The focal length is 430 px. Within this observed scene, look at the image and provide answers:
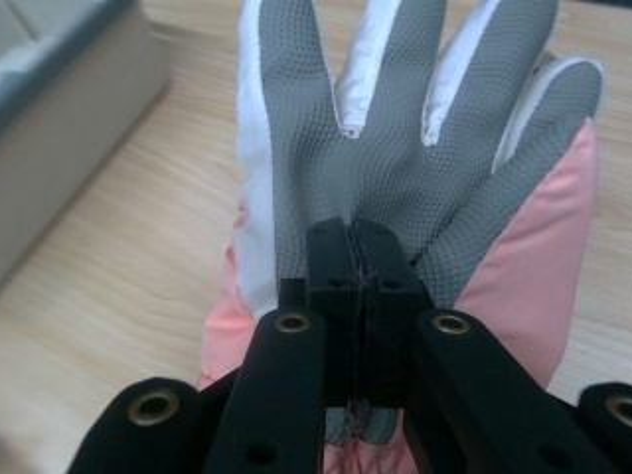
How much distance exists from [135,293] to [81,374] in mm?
52

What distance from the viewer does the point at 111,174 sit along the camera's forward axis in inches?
11.87

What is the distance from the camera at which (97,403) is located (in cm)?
22.4

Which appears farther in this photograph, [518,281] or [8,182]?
[8,182]

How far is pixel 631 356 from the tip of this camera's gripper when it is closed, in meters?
0.185

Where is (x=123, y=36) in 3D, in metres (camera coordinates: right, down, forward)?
(-0.126, -0.131, 0.275)

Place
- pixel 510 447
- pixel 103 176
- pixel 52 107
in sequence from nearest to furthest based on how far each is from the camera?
pixel 510 447 < pixel 52 107 < pixel 103 176

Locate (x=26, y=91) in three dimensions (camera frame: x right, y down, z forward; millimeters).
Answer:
(-158, -79, 227)

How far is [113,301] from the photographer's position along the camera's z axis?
0.829 ft

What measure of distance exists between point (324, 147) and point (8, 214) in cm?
22.8

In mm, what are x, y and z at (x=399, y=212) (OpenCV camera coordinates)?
(22, -7, 114)

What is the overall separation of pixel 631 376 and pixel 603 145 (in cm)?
14.4

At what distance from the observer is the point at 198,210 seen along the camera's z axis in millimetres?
280

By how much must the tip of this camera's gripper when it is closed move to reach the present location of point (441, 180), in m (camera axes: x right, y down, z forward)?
(0.027, -0.021, 0.001)

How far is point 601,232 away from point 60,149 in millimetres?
326

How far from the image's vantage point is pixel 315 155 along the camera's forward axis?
0.372 ft

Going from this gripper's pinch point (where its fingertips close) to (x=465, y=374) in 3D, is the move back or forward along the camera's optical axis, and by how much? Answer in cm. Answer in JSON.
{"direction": "back", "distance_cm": 5.3}

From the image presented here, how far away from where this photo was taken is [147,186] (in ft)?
0.963

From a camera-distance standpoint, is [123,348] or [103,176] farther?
[103,176]

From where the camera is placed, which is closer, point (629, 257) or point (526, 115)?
point (526, 115)

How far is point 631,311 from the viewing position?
0.222m

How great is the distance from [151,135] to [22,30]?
18.7cm

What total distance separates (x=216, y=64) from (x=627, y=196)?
30.5cm

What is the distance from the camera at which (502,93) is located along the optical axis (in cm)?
11.1

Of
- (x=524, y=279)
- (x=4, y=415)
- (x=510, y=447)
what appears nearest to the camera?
(x=510, y=447)

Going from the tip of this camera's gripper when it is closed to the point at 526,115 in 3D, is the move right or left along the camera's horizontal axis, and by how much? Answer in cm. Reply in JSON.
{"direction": "right", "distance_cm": 5.1}

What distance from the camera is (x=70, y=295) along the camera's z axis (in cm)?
25.7
